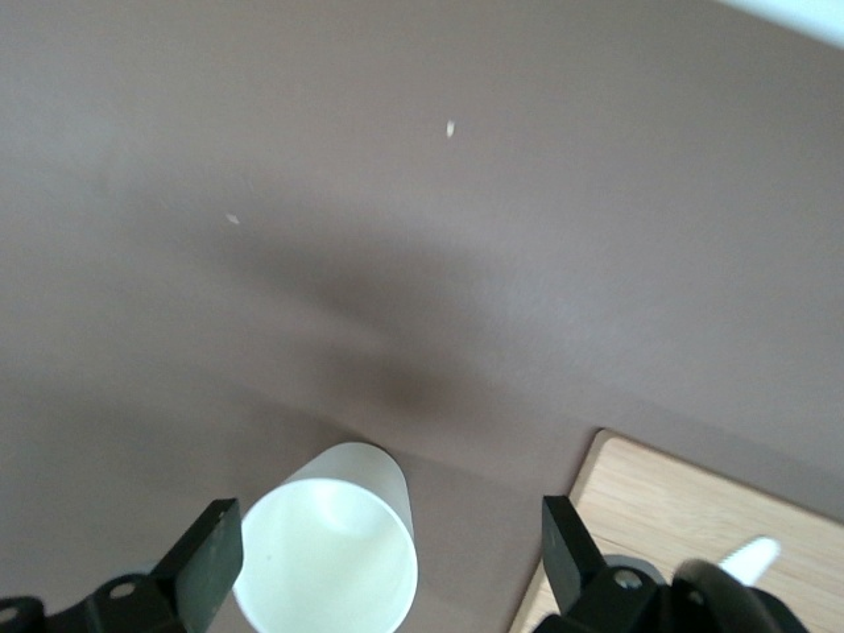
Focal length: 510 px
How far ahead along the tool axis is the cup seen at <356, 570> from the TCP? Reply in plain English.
Measured along the approach axis, the fingertips are short of the cup seen at <356, 570> by 77 millimetres.
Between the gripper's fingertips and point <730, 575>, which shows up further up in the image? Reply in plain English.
The gripper's fingertips are further up in the image.
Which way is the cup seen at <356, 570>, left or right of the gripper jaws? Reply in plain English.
Relative to my fingers, the cup seen at <356, 570> is on my left.
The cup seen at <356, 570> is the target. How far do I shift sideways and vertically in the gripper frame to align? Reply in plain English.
The sideways and vertical offset from the gripper's axis to the cup seen at <356, 570> is 22 millimetres left and 73 millimetres down.
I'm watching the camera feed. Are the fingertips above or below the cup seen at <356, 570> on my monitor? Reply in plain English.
In the photo, the fingertips are above the cup seen at <356, 570>.
